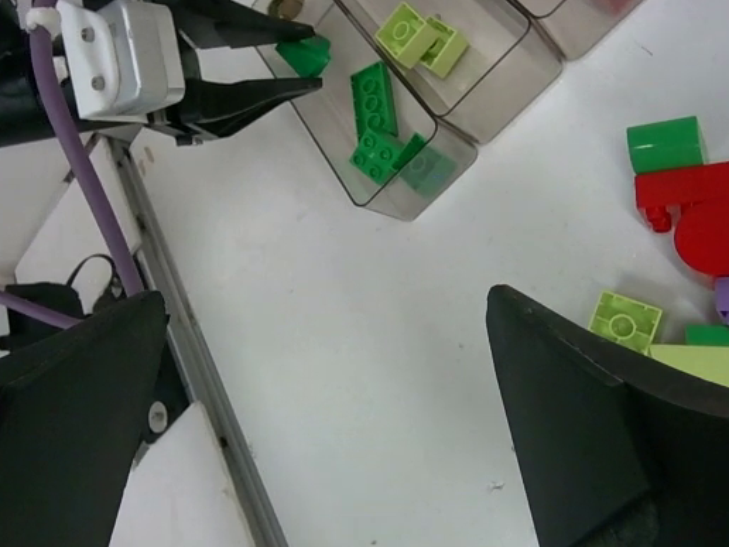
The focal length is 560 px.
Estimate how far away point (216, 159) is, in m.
0.577
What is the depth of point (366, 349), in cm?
42.0
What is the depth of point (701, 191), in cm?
26.9
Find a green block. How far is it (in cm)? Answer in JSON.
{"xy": [660, 146], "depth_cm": 27.7}
